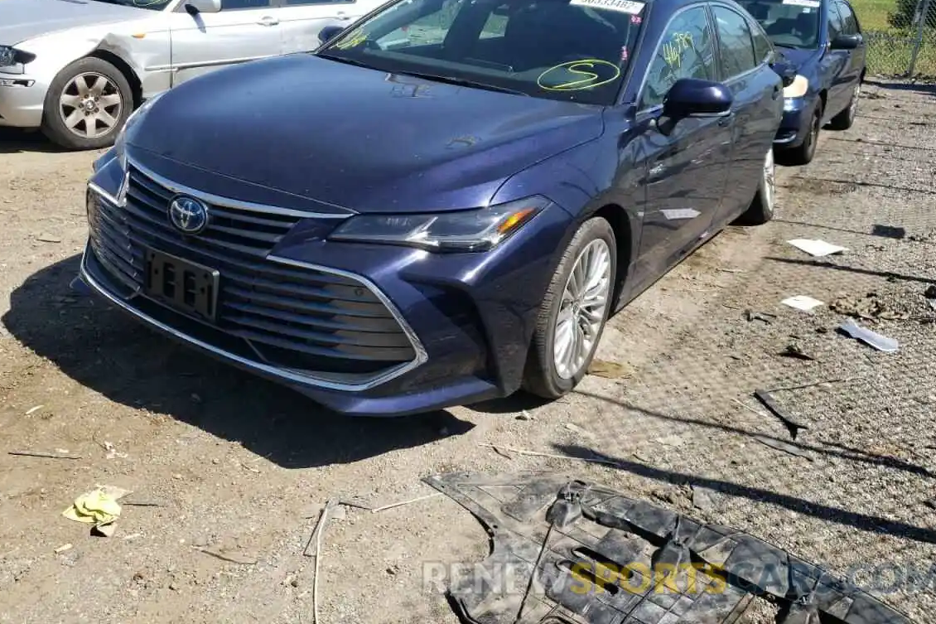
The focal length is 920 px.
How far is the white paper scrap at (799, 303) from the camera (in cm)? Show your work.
Opposite edges: (781, 302), (823, 305)
Real size ≈ 24.4 cm
Size in the image = √((823 − 781)² + (305 − 302)²) = 42 px
Depth = focal length × real size / size in the image = 920 × 24.4 / 42 = 534.5 cm
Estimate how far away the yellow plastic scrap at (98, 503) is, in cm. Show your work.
Opposite edges: (62, 513), (121, 512)
Real size ≈ 18.7 cm
Size in the image = √((121 − 62)² + (513 − 512)²) = 59 px
Depth = focal length × real size / size in the image = 920 × 18.7 / 59 = 291.6 cm
